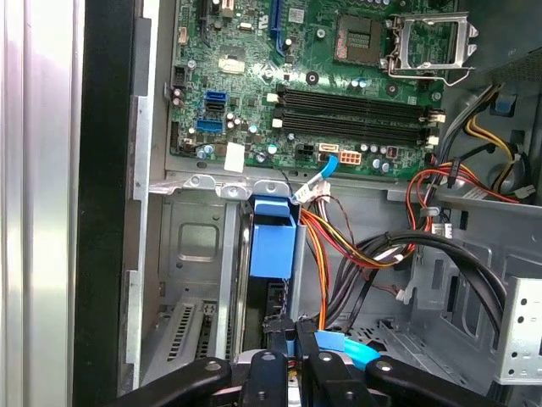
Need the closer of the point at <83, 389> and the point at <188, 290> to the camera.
Pretty sure it's the point at <83, 389>.
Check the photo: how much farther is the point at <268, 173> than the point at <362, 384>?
Close to 8.7 in.
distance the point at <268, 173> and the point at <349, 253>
About 4.1 in apart.
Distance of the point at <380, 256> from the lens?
The point at <380, 256> sits about 11.1 in away.
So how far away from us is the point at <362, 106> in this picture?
Its depth is about 12.1 in.
